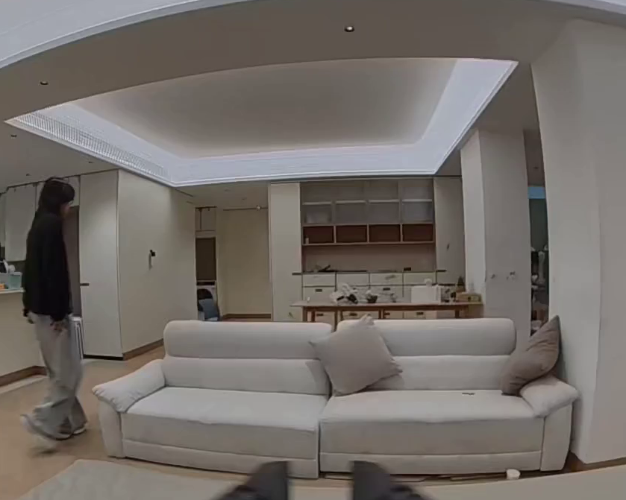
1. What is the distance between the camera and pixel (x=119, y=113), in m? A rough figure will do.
Roughly 3.7 m
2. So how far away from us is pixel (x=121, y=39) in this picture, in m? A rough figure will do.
Roughly 2.0 m
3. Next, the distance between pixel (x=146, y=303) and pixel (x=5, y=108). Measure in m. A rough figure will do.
Roughly 3.4 m
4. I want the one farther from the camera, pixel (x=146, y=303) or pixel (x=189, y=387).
Pixel (x=146, y=303)
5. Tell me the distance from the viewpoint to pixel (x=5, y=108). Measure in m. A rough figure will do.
Roughly 2.5 m
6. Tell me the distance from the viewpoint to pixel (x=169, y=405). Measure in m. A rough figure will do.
Roughly 2.2 m
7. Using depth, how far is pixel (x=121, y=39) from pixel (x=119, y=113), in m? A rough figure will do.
Roughly 2.0 m
